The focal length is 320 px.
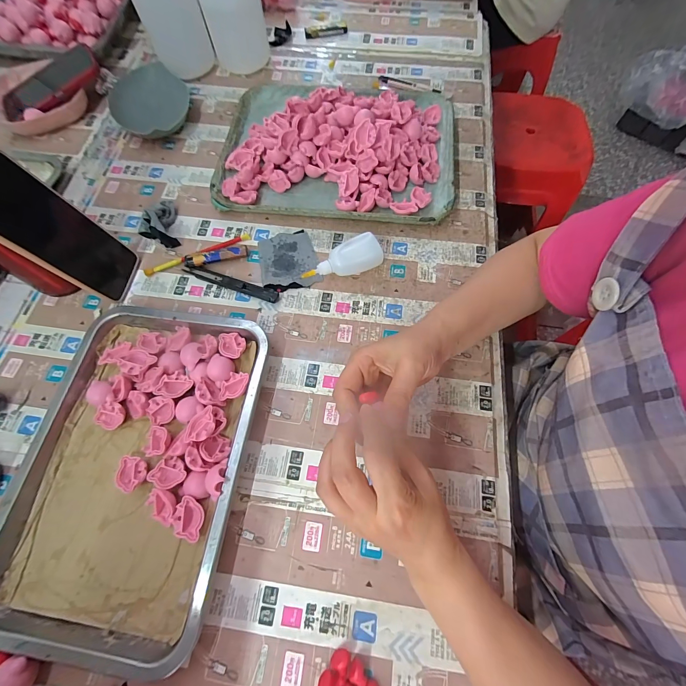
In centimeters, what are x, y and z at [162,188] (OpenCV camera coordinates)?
(-27.2, -23.3, 47.6)

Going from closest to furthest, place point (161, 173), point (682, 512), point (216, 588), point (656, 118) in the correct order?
point (682, 512) → point (216, 588) → point (161, 173) → point (656, 118)

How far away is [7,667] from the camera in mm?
249

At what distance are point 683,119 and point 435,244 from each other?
1743mm

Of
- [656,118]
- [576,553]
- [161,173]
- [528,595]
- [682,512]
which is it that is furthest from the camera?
[656,118]

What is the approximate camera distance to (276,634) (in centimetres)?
27.1

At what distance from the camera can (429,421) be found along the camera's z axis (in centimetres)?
33.7

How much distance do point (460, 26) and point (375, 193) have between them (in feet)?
1.490

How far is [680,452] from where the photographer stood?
179 millimetres

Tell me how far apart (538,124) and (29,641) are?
1.242 metres

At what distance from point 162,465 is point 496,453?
334mm

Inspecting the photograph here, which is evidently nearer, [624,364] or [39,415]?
[624,364]

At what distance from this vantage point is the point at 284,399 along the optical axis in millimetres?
352

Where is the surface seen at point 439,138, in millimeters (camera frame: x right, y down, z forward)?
(146, -309, 479)

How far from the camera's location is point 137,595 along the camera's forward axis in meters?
0.279

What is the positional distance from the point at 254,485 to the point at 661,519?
31.1cm

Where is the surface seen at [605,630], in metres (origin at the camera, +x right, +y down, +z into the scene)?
(0.250, 0.273, 0.302)

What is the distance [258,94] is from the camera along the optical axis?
20.69 inches

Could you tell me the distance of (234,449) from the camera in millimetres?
310

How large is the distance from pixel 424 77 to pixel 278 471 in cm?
66.4

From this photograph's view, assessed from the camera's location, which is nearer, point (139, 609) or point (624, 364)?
point (624, 364)

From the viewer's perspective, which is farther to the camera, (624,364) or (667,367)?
(624,364)

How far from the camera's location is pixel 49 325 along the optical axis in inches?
15.57
